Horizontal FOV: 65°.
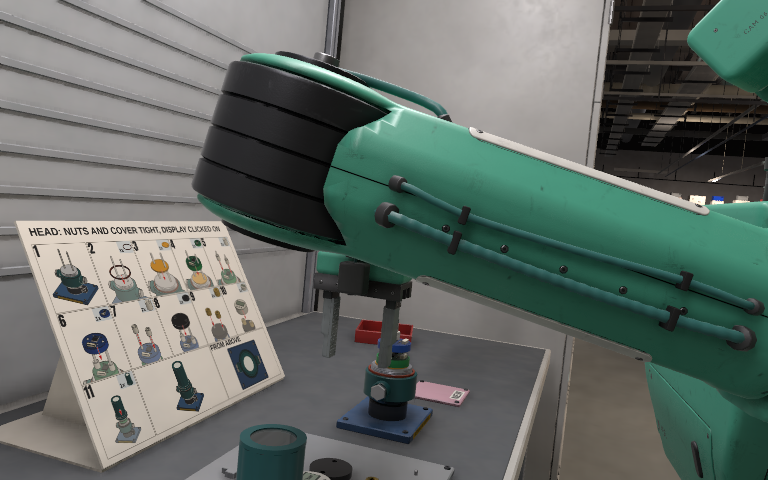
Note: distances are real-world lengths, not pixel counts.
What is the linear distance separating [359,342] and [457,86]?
77.4cm

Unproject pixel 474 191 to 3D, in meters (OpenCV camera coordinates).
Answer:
(0.046, -0.025, 0.305)

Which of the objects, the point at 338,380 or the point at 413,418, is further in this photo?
the point at 338,380

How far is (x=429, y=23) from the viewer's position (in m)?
1.698

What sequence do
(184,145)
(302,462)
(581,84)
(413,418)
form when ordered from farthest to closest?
(581,84) > (184,145) > (413,418) > (302,462)

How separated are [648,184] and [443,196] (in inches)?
982.67

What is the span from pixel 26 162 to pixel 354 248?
0.688 m

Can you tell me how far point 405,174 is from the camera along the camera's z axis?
0.307 meters

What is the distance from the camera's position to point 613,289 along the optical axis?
0.996 ft

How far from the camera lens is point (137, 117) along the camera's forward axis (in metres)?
1.007

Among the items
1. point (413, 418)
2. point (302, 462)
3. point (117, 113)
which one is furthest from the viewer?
point (117, 113)

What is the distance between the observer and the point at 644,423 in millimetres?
3659

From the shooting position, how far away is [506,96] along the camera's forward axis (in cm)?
163.5

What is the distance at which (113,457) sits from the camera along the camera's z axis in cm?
67.8

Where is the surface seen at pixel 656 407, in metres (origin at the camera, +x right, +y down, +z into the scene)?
(0.320, 0.197, 0.704)

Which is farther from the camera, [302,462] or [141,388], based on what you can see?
[141,388]

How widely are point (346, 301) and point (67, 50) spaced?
110.2cm

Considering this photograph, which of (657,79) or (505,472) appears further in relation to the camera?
(657,79)

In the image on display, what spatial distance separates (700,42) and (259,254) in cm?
107.4

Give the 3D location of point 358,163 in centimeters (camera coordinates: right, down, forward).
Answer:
(-1.3, -3.9, 30.8)

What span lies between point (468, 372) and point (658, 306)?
947mm

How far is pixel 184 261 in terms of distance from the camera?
940mm

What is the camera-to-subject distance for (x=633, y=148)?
23.156m
